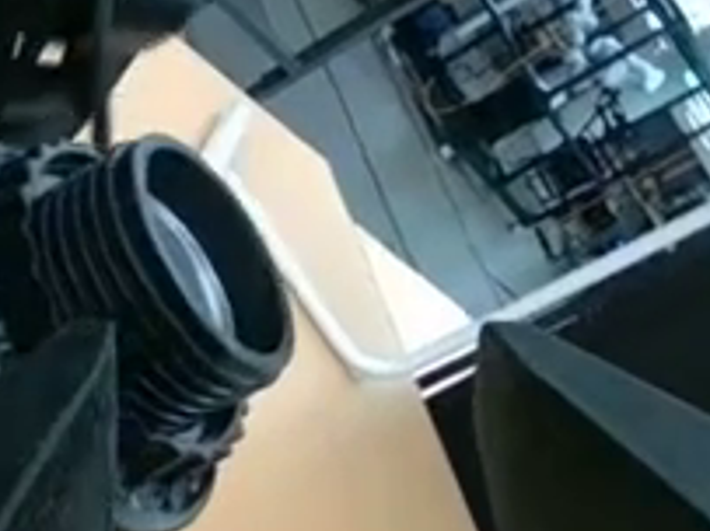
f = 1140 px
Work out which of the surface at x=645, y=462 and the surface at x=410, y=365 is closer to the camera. The surface at x=645, y=462.
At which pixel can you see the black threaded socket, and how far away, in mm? x=113, y=284, 132mm
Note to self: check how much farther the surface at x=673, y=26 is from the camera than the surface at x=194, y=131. 4661mm.
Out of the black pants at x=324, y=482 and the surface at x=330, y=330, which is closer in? Not in frame.
